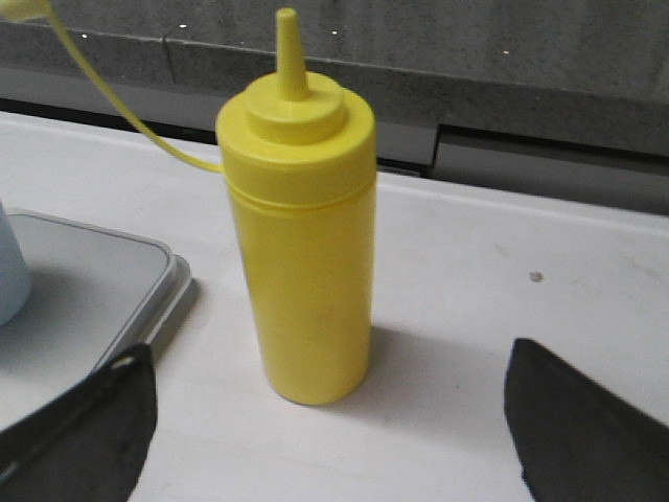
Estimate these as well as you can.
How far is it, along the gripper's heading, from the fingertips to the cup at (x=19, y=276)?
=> approx. 16.0 centimetres
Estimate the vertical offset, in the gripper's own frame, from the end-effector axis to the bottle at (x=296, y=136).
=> up by 4.1 centimetres
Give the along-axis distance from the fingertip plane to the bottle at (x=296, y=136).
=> approx. 8.2 centimetres
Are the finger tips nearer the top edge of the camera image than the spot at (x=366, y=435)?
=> yes
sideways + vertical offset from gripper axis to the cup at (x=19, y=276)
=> left by 17.5 centimetres; down by 4.8 centimetres
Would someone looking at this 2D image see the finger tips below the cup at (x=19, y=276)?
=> yes
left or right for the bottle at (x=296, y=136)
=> left
